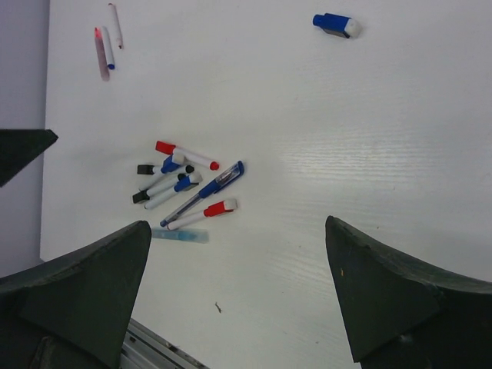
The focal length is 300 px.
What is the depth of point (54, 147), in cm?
63.4
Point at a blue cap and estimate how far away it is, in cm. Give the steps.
Pixel: (336, 24)
Opposite edges: (312, 19), (360, 31)
Size in pixels = √((360 − 312)² + (31 − 19)²) = 49 px
Actual size ≈ 4.1 cm
Depth = focal length × actual size ÷ size in pixels = 300 × 4.1 ÷ 49 = 25.1 cm
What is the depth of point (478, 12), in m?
0.185
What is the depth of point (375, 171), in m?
0.222
